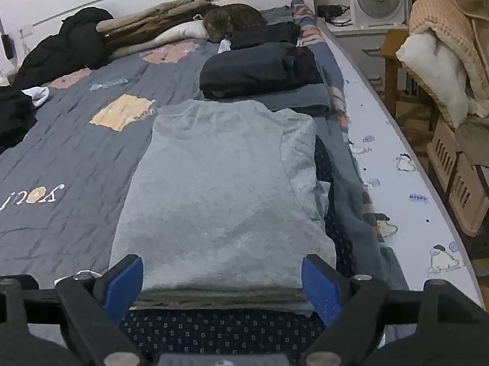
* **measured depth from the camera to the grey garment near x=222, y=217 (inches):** 13
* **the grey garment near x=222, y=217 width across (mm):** 216
